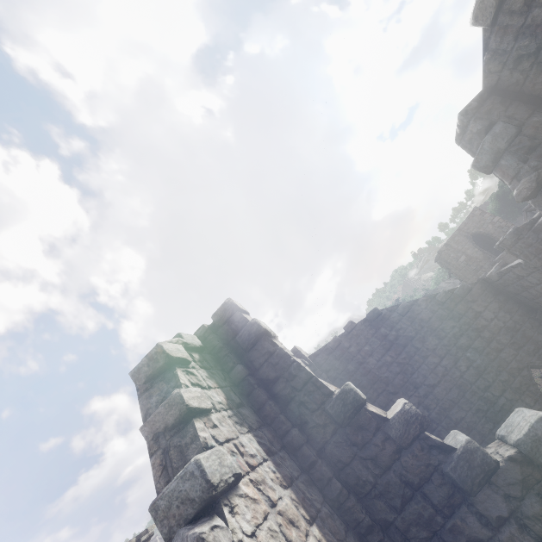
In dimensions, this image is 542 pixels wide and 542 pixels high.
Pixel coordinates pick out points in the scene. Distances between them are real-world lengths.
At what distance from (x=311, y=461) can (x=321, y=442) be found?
1.34ft

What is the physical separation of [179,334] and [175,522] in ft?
10.3

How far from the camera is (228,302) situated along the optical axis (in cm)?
687

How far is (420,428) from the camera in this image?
470 cm

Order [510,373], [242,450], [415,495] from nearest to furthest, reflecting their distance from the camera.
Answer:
[242,450] → [415,495] → [510,373]

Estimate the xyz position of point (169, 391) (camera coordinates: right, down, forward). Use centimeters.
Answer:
(-154, 183, 419)

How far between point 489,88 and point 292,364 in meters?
7.70

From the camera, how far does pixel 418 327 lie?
1341 cm

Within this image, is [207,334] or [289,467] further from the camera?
[207,334]

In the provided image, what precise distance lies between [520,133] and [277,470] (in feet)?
26.4

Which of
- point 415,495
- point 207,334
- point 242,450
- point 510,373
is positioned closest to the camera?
point 242,450

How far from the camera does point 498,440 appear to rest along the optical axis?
4.81m

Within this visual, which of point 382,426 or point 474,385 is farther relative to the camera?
point 474,385

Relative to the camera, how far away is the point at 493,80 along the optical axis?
20.2 feet

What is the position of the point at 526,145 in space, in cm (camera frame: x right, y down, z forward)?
(530, -261, 569)

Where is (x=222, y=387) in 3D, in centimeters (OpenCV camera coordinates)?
(-91, 219, 521)

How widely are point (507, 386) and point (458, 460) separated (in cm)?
1019

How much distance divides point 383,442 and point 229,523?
3203 millimetres

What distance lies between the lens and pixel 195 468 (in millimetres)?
2951

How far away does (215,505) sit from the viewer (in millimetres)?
2880

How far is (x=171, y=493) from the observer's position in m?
2.95

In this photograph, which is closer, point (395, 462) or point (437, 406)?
point (395, 462)

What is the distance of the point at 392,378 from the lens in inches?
514
